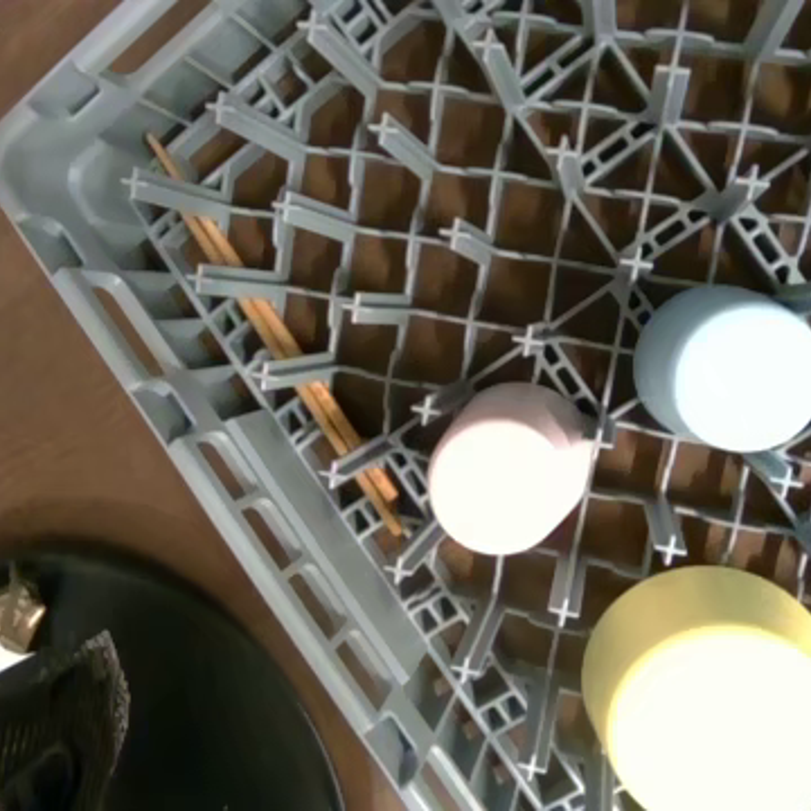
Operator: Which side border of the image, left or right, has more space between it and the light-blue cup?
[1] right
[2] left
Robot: [2]
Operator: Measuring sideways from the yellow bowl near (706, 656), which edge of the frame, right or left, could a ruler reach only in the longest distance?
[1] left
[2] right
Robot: [1]
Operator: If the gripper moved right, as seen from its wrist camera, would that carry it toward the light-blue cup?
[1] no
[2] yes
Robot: [2]
